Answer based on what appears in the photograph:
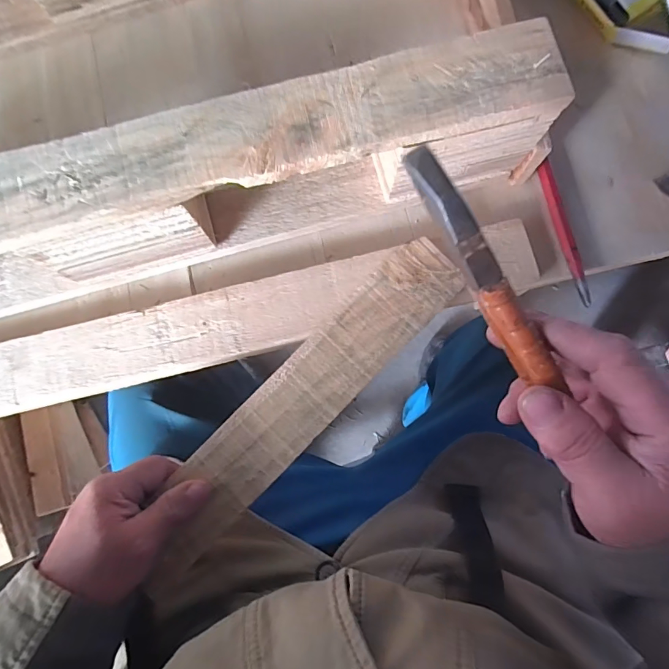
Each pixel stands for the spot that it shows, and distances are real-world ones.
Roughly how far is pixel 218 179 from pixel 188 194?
23 mm

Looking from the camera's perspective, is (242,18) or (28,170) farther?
(242,18)

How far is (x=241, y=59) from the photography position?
0.438 m

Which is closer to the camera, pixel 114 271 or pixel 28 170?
pixel 28 170

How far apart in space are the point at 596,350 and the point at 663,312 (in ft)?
3.410

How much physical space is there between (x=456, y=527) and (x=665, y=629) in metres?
0.169

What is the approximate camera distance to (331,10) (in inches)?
17.48

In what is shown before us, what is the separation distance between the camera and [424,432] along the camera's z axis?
467 millimetres

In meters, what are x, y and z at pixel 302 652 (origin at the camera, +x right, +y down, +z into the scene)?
(-0.016, 0.158, 0.217)

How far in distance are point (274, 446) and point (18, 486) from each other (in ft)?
2.708

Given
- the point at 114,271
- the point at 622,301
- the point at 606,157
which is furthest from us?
the point at 622,301

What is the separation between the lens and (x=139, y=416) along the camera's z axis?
0.484m

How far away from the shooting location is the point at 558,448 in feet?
0.681

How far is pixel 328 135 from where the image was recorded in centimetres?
28.9

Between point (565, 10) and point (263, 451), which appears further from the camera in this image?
point (565, 10)

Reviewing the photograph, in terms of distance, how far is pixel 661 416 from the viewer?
198mm

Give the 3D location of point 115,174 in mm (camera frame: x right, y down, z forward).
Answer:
(-143, -104, 285)

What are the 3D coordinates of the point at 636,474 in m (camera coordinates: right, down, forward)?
(0.137, 0.063, 0.197)

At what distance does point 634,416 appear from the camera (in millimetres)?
204

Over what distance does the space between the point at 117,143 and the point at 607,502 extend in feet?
1.145

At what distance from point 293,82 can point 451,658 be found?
34.2 cm

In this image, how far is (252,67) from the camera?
43.7 centimetres

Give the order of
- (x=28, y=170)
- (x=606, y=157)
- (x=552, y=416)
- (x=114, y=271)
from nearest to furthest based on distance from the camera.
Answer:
(x=552, y=416) < (x=28, y=170) < (x=114, y=271) < (x=606, y=157)
